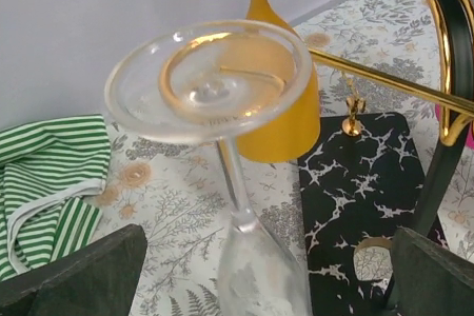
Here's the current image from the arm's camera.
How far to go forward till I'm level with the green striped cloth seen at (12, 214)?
18.1 centimetres along the approach axis.

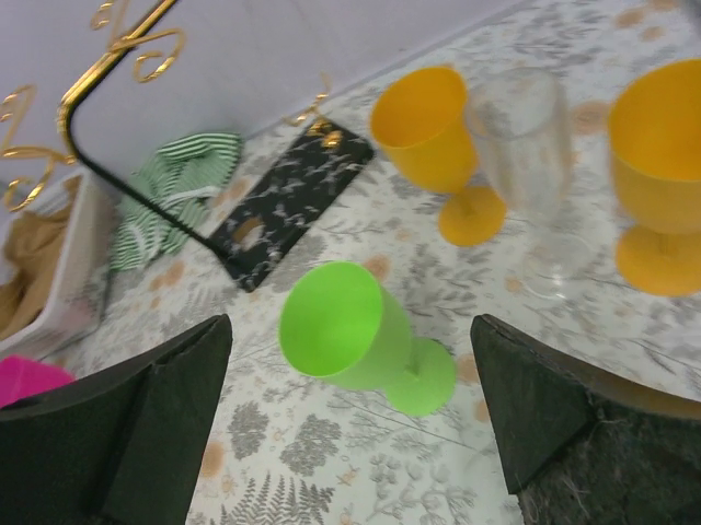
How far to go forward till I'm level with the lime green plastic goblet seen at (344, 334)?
9.9 centimetres along the approach axis.

